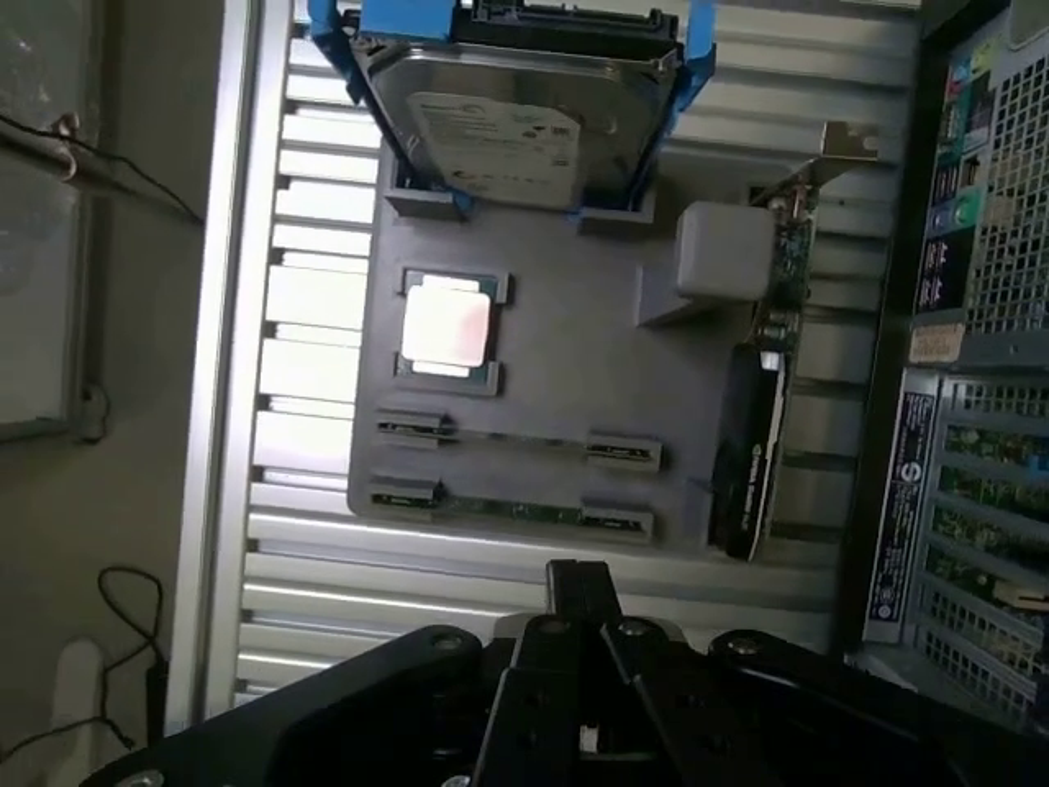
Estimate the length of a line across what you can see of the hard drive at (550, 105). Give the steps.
True size ≈ 11.4 cm
Edges: (366, 105), (687, 105)
Size in pixels = 687 - 366 = 321 px
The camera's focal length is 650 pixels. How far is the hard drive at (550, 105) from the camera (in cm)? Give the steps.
Distance from the camera = focal length × true size / size in pixels = 650 × 11.4 / 321 = 23.1 cm
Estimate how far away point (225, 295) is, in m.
0.35
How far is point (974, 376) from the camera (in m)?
0.29
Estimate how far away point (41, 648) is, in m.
1.25
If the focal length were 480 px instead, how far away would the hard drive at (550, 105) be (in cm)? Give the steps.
Distance from the camera = focal length × true size / size in pixels = 480 × 11.4 / 321 = 17.0 cm
